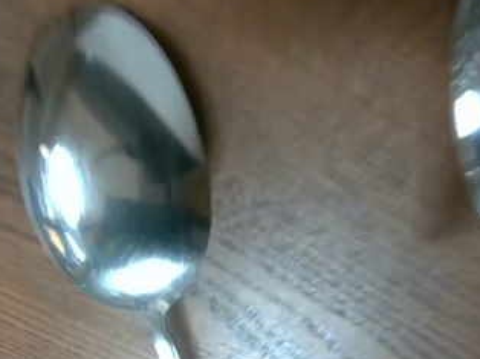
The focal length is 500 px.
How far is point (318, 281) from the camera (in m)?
0.122
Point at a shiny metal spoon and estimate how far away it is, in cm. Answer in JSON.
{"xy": [113, 162], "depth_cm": 10.3}
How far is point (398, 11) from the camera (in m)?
0.093
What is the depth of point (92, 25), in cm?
9.8
